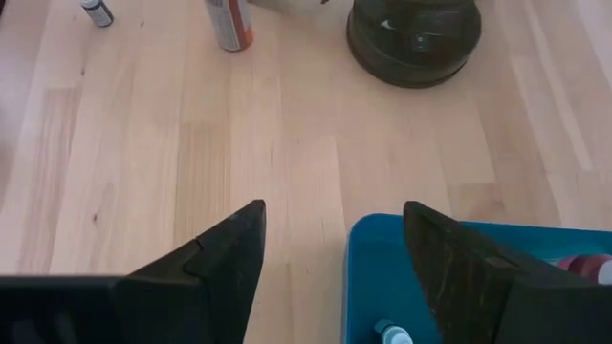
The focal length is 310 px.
Measured from the fingertips in the gripper frame, the small bottle located at (226, 24) lies 8.0 centimeters to the left, 8.2 centimeters up and 20.7 centimeters forward.
